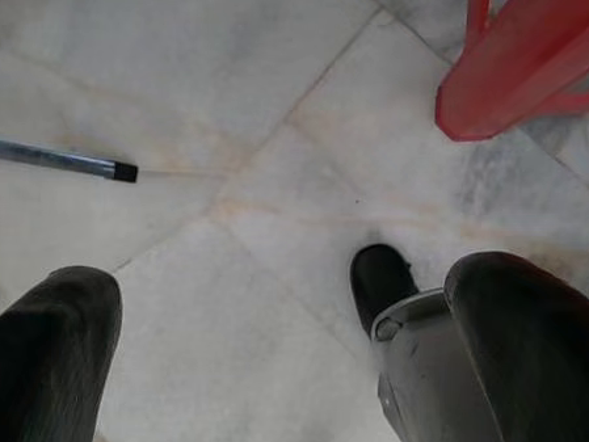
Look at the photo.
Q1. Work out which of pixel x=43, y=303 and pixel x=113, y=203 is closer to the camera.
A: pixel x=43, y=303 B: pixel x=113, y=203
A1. A

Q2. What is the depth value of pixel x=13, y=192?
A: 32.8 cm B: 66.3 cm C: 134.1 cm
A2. B

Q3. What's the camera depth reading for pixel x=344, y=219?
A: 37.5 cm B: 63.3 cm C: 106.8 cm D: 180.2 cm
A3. B

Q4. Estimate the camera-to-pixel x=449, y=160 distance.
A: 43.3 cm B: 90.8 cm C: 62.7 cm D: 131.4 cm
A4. C

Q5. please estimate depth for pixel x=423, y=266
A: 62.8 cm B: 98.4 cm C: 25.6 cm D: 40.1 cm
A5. A

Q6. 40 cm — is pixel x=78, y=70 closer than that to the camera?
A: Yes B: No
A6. B

